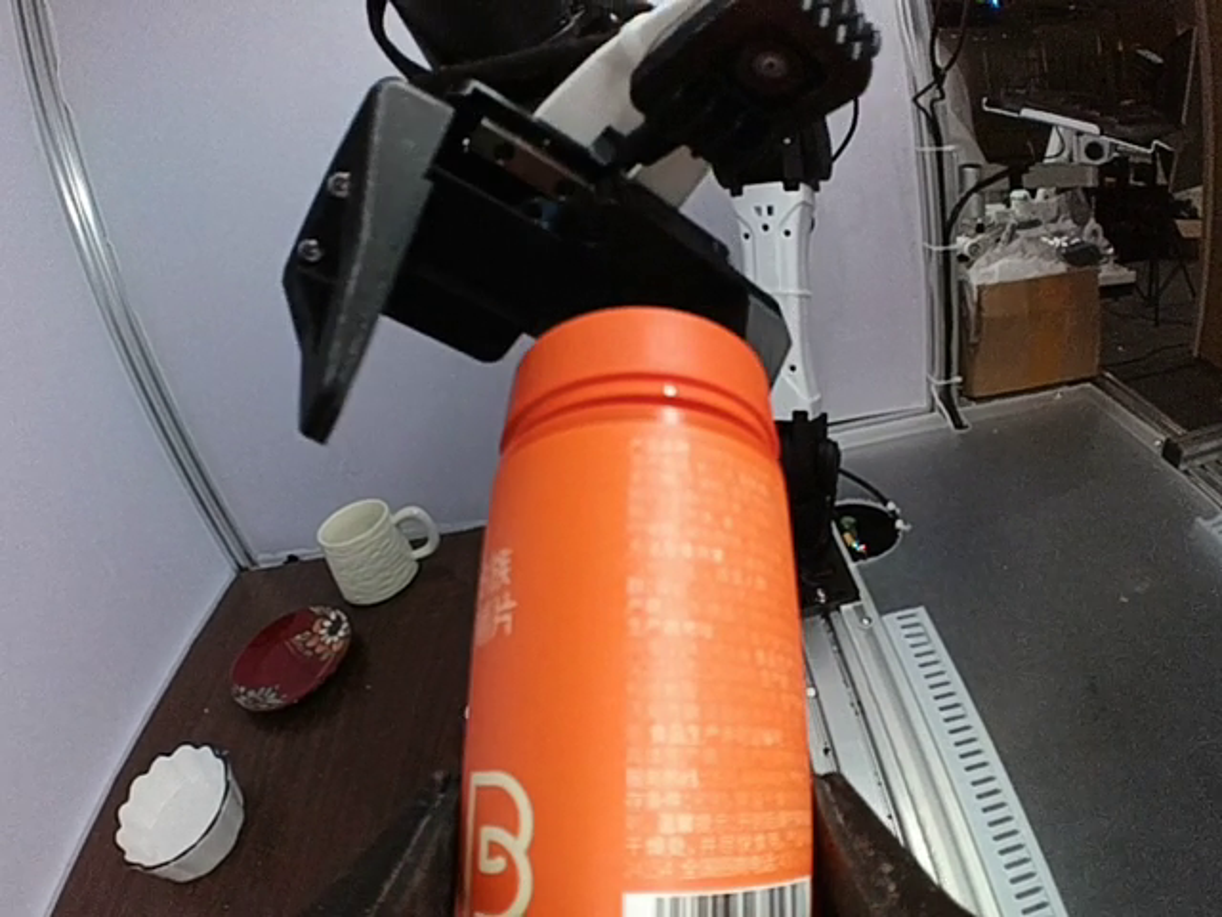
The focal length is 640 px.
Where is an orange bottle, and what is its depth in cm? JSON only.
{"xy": [638, 765], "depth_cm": 6.9}
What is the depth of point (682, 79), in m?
0.13
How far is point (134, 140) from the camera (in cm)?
56.9
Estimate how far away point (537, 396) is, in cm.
10.2
